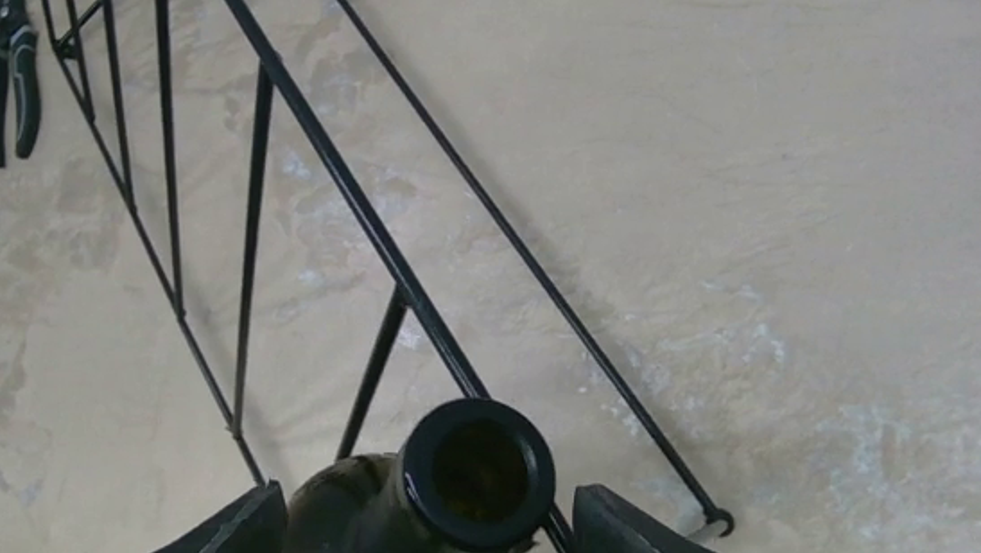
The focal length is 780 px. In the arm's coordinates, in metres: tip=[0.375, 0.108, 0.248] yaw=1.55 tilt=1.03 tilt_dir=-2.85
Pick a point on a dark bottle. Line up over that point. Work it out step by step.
Dark bottle: at (413, 517)
Spot straight below the gripper: (428, 496)
Offset right in the image: about 0.000 m
Offset up in the image: about -0.004 m
Image right, in the arm's axes = (cos(yaw), sin(yaw)) = (cos(1.55), sin(1.55)) = (0.021, 1.000)
Image up, in the arm's axes = (-sin(yaw), cos(yaw)) = (-1.000, 0.021)
Move = offset right * image right + offset up * image up = 0.000 * (0.021, 1.000) + (-0.004) * (-1.000, 0.021) = (0.004, 0.000) m
Goal = tip + move = (0.375, 0.108) + (0.004, 0.000) = (0.379, 0.108) m
Length of the move = sqrt(0.004^2 + 0.000^2) = 0.004 m
Already lined up (within 0.02 m)? 0.004 < 0.02, so yes
